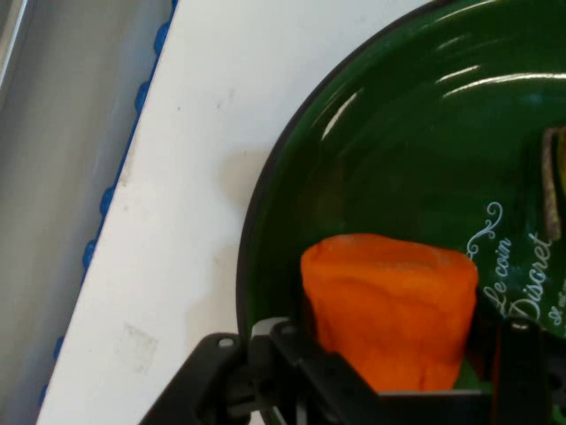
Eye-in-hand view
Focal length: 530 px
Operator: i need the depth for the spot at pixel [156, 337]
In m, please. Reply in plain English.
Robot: The estimated depth of the spot at pixel [156, 337] from the camera is 0.254 metres.
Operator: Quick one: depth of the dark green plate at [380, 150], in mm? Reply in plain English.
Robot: The camera sees the dark green plate at [380, 150] at a depth of 222 millimetres.
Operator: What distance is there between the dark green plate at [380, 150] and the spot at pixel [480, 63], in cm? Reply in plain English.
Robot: The Euclidean distance from the dark green plate at [380, 150] to the spot at pixel [480, 63] measures 5.0 centimetres.
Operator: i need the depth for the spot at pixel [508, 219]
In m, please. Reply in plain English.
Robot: The estimated depth of the spot at pixel [508, 219] from the camera is 0.211 metres.
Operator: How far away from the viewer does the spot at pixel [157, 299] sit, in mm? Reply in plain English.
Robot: Relative to the camera, the spot at pixel [157, 299] sits at a depth of 253 millimetres.
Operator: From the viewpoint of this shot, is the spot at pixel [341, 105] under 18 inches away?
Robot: yes
